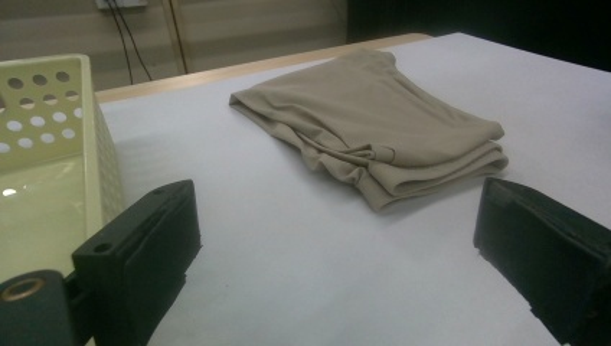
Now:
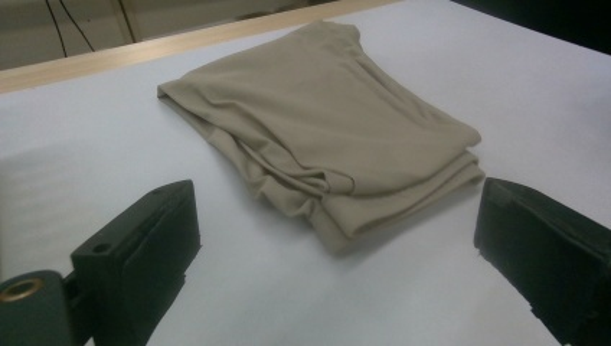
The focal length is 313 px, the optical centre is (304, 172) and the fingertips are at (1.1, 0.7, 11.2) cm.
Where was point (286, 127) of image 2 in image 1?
[336, 121]
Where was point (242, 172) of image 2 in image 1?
[303, 150]
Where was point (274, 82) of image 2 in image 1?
[324, 92]
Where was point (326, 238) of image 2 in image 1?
[371, 198]
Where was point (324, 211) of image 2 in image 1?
[370, 175]
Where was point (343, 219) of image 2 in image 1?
[386, 179]
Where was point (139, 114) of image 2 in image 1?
[215, 116]
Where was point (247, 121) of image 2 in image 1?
[303, 118]
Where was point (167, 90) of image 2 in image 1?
[239, 96]
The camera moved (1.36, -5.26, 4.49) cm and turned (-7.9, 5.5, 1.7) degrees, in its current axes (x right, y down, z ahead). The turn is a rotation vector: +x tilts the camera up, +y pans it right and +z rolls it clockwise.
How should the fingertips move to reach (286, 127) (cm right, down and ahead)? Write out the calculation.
In image 1: (336, 121)
Lens distortion: small
With the camera's turn undone = (336, 121) rotated by (7.9, -5.5, -1.7) degrees = (304, 75)
Parallax in y = 75 - 127 = -52 px
Pixels from centre = 75 - 172 = -97 px
Depth = (focal length · move down - pixels from centre · move ahead) / parallax = (313 · (-5.26) - (-97) · 4.49) / (-52) = (-1646.38 - (-435.53)) / (-52) = -1210.85 / (-52) = 23.3 cm
Right of the camera = (x - centre x) · depth / focal length = (286 - 304) · 23.3 / 313 = -1.3 cm
Down from the camera = (y - centre y) · depth / focal length = (127 - 172) · 23.3 / 313 = -3.3 cm
Offset = (right, down, depth) - fingertips = (-1.3, -3.3, 23.3) - (1.1, 0.7, 11.2) = (-2.4, -4.0, 12.1) cm
Between the fingers? no
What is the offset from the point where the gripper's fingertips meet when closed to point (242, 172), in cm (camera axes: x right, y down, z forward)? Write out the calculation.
In image 1: (303, 150)
Lens distortion: small
With the camera's turn undone = (303, 150) rotated by (7.9, -5.5, -1.7) degrees = (271, 106)
Parallax in y = 106 - 172 = -66 px
Pixels from centre = 106 - 172 = -66 px
Depth = (focal length · move down - pixels from centre · move ahead) / parallax = (313 · (-5.26) - (-66) · 4.49) / (-66) = (-1646.38 - (-296.34)) / (-66) = -1350.04 / (-66) = 20.5 cm
Right of the camera = (x - centre x) · depth / focal length = (242 - 304) · 20.5 / 313 = -4.1 cm
Down from the camera = (y - centre y) · depth / focal length = (172 - 172) · 20.5 / 313 = 0.0 cm
Offset = (right, down, depth) - fingertips = (-4.1, 0.0, 20.5) - (1.1, 0.7, 11.2) = (-5.2, -0.7, 9.3) cm
Between the fingers? no
